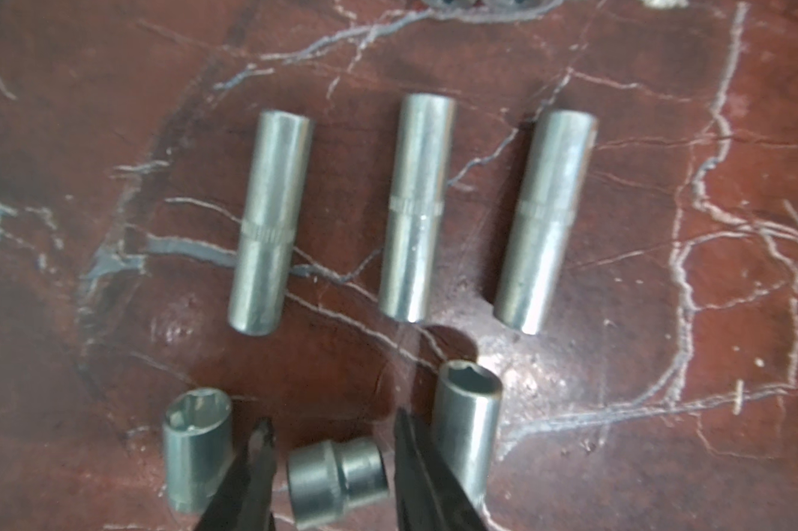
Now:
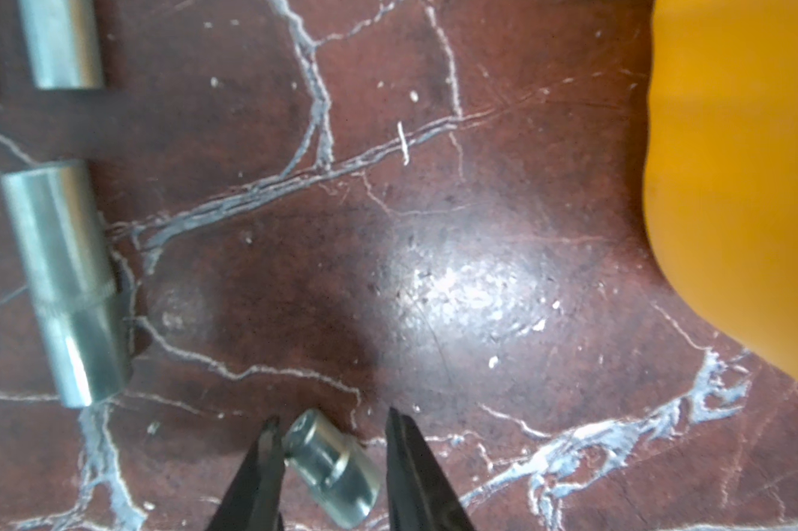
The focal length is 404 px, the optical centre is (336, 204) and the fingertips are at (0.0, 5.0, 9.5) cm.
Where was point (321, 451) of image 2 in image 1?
out of view
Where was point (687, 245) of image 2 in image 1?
out of view
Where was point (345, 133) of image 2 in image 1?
[695, 380]
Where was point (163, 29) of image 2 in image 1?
[582, 277]
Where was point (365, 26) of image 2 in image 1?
[739, 302]
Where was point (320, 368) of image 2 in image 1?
out of view
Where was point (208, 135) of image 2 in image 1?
[587, 361]
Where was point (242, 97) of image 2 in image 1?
[624, 338]
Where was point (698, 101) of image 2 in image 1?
out of view
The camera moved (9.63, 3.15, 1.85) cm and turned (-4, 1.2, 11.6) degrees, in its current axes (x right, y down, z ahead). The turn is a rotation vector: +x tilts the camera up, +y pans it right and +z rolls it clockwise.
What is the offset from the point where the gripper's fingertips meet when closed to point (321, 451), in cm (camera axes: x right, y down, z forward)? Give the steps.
Same point in image 1: out of view, so can't triangulate
Estimated depth ≈ 9.9 cm
Right of the camera ≈ -0.4 cm
Down from the camera ≈ 5.7 cm
Offset = (right, down, depth) − fingertips = (-0.4, 5.7, 9.9) − (0.0, 5.0, 9.5) = (-0.4, 0.7, 0.4) cm
Is that point where the fingertips would close? yes
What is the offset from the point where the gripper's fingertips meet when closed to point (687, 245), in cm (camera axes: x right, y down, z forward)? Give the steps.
Same point in image 1: out of view, so can't triangulate
Estimated depth ≈ 8.4 cm
Right of the camera = (x − centre x) × depth ÷ focal length = (687 − 336) × 8.4 ÷ 404 = 7.3 cm
Down from the camera = (y − centre y) × depth ÷ focal length = (245 − 204) × 8.4 ÷ 404 = 0.9 cm
Offset = (right, down, depth) − fingertips = (7.3, 0.9, 8.4) − (0.0, 5.0, 9.5) = (7.3, -4.1, -1.1) cm
Is that point where the fingertips would close? no
